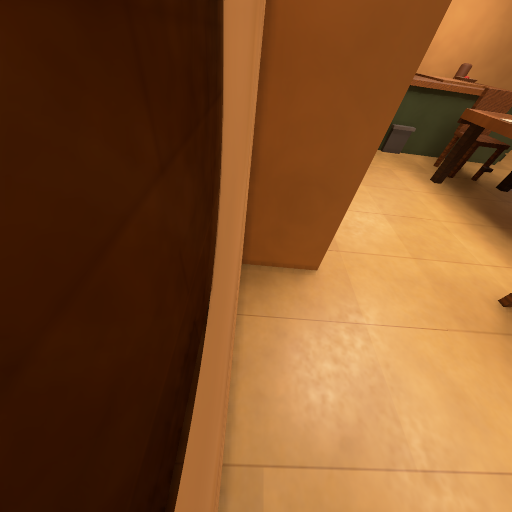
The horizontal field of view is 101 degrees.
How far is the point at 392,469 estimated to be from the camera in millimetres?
810

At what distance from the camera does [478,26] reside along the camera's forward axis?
3.750 m

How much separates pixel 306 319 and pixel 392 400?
1.680ft

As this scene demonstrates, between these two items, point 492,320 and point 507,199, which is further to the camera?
point 507,199

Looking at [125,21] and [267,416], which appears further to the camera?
[267,416]

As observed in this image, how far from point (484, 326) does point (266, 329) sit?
1.371 meters

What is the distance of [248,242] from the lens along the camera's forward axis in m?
1.302

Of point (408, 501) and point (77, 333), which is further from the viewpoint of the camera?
point (408, 501)

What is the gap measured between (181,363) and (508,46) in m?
7.261

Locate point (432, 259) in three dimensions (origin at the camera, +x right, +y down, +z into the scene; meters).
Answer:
(1.421, 0.028, 1.701)

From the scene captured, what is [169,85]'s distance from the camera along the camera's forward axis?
0.411 metres

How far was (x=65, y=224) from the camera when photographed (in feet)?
0.668

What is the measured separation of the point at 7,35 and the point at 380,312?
61.59 inches

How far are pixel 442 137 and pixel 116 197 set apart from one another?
15.513 ft

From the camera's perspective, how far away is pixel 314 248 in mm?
1325

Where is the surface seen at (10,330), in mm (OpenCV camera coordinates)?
(-189, 57, 163)

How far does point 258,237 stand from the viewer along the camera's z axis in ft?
4.168

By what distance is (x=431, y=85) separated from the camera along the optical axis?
2827 millimetres

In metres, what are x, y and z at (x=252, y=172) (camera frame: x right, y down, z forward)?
(-0.016, -0.388, 0.983)

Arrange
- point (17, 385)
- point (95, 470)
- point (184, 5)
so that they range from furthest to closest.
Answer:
point (184, 5) > point (95, 470) > point (17, 385)

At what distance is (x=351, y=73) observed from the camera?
72.4 cm

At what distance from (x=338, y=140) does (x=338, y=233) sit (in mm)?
1035

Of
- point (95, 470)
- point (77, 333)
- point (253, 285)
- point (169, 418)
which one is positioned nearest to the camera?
point (77, 333)
